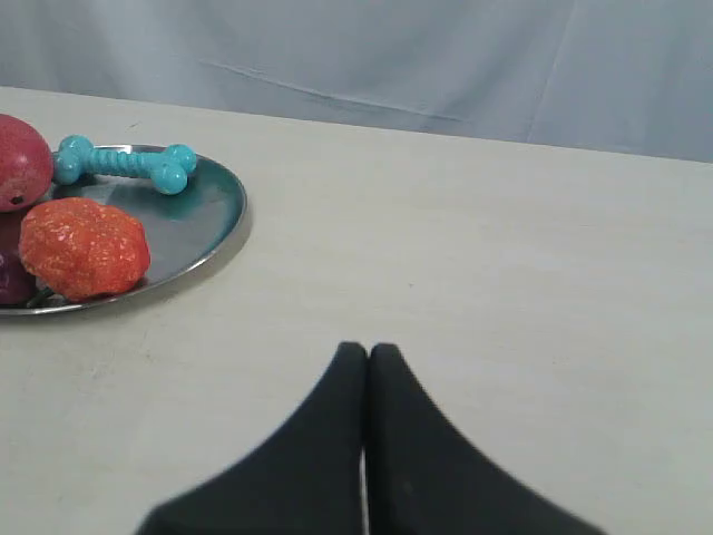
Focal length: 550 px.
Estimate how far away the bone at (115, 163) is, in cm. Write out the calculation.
Physical size ≈ 12.6 cm
Edge pixels: (53, 158), (193, 171)
Size in the image = √((193 − 53)² + (171 − 158)²) = 141 px
Depth = focal length × physical size / size in the image = 550 × 12.6 / 141 = 49.1 cm
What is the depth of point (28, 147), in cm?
47.7
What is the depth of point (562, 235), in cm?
48.5
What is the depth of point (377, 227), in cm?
48.7
